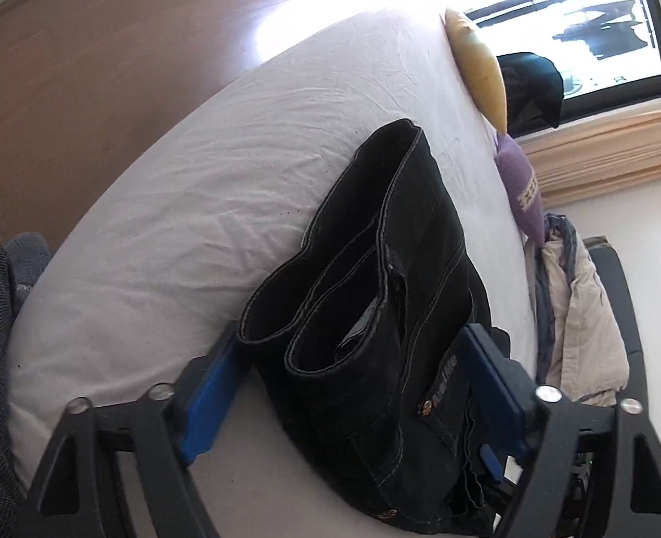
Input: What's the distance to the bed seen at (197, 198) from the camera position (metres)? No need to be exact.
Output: It's about 0.14 metres away.
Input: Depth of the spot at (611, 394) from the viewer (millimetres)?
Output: It's 1087 millimetres away.
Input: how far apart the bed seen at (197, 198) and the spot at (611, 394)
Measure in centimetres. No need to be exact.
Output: 187 centimetres or so.
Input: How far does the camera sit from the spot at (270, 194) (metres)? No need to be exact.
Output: 0.17 metres, roughly.
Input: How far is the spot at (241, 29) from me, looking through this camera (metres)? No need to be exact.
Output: I'd say 1.08 metres.
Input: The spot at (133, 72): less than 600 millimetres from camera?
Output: No.
